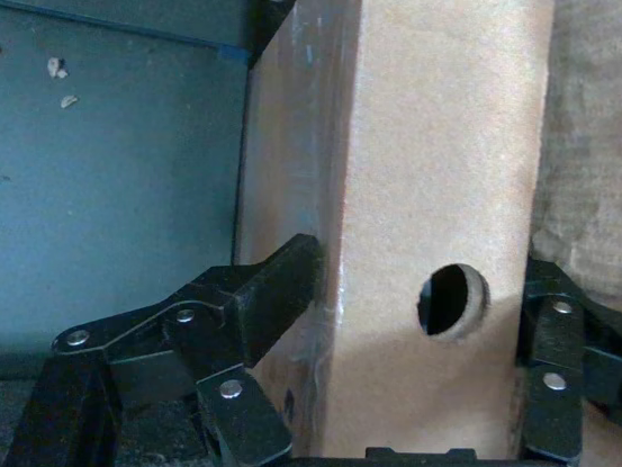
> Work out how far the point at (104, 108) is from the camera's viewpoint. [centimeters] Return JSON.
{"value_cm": 25.9}
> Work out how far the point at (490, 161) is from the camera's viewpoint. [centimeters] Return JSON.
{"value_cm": 11.3}
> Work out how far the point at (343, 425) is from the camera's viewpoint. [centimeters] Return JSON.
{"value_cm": 11.7}
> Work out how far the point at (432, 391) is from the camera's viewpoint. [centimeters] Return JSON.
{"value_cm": 11.8}
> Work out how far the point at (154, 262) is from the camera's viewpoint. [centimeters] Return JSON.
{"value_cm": 27.8}
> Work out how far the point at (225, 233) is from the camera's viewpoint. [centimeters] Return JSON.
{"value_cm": 28.6}
